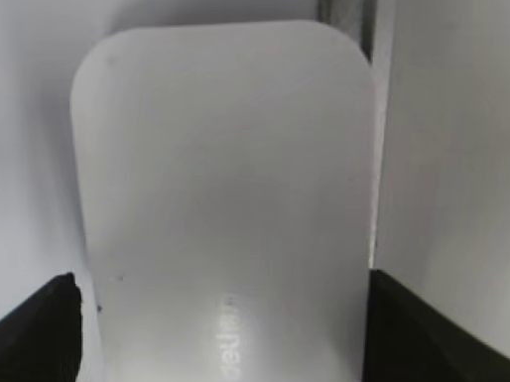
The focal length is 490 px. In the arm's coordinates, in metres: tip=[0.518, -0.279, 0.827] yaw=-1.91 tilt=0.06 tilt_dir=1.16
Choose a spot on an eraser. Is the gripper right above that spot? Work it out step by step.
Eraser: pixel (223, 230)
Going straight down, the gripper lands at: (215, 304)
Offset right in the image: about 0.001 m
Offset up in the image: about 0.026 m
Image right, in the arm's axes = (cos(yaw), sin(yaw)) = (cos(-1.91), sin(-1.91)) = (-0.333, -0.943)
Image up, in the arm's axes = (-sin(yaw), cos(yaw)) = (0.943, -0.333)
Move = offset right * image right + offset up * image up = 0.001 * (-0.333, -0.943) + 0.026 * (0.943, -0.333) = (0.024, -0.010) m
New position = tip + move = (0.518, -0.279) + (0.024, -0.010) = (0.542, -0.289) m
Distance to move = sqrt(0.024^2 + (-0.010)^2) = 0.026 m
Lined up (within 0.02 m)? 0.026 >= 0.02, so no
